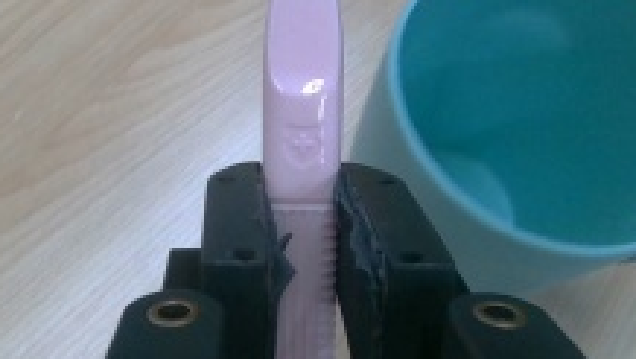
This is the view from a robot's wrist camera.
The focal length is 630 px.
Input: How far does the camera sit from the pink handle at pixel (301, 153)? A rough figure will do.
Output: Looks like 10 centimeters.
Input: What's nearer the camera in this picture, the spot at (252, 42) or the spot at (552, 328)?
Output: Going with the spot at (552, 328).
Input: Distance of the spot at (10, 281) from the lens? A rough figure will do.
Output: The depth is 21 centimeters.
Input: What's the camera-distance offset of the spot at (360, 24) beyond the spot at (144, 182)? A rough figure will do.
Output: Depth difference is 5 centimeters.
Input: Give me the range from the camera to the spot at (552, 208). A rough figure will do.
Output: About 23 centimeters.
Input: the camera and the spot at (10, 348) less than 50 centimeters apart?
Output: yep
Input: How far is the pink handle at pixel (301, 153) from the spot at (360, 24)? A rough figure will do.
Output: Just about 19 centimeters.
